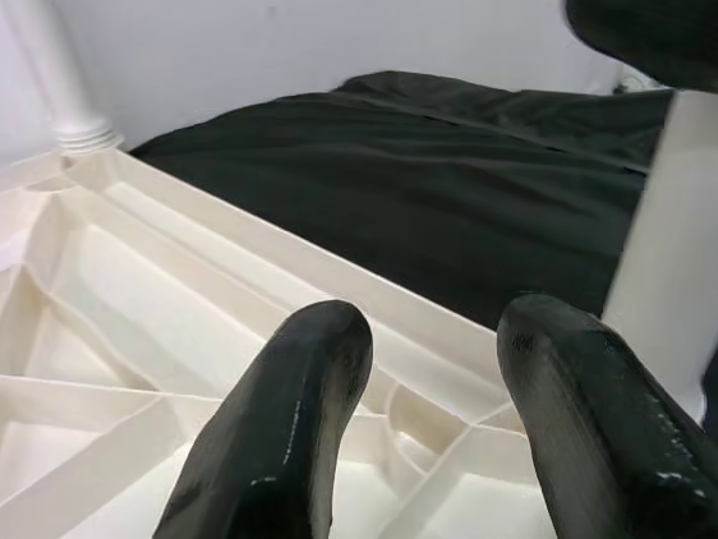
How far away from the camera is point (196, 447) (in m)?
0.066

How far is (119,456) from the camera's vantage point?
0.651 ft

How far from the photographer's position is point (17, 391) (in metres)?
0.225

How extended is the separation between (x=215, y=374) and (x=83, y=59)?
31.3 centimetres

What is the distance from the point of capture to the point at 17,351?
0.851 ft

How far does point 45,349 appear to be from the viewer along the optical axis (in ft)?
0.890

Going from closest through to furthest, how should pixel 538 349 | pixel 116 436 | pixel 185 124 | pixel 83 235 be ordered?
pixel 538 349 → pixel 116 436 → pixel 83 235 → pixel 185 124

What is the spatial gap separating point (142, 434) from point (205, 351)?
0.065 meters

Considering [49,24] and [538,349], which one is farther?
[49,24]

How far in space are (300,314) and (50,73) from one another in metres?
0.419

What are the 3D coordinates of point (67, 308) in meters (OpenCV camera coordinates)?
(-0.157, 0.021, 0.287)

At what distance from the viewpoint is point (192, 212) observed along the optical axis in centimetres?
37.2

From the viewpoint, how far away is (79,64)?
41.7 cm

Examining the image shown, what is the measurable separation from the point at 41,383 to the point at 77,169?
0.254m

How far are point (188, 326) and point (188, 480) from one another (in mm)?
232

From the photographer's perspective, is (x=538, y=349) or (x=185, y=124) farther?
(x=185, y=124)

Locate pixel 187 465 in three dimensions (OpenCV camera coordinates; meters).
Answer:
(-0.021, 0.024, 0.064)

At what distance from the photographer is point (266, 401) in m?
0.065

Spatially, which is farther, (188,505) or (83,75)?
(83,75)

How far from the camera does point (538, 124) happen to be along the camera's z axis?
1.707 ft

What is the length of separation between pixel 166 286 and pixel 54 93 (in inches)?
8.40

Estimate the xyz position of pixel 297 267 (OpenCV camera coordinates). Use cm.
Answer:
(-3.6, -0.1, 30.8)

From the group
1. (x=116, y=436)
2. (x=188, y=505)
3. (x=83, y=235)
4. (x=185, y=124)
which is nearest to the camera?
(x=188, y=505)
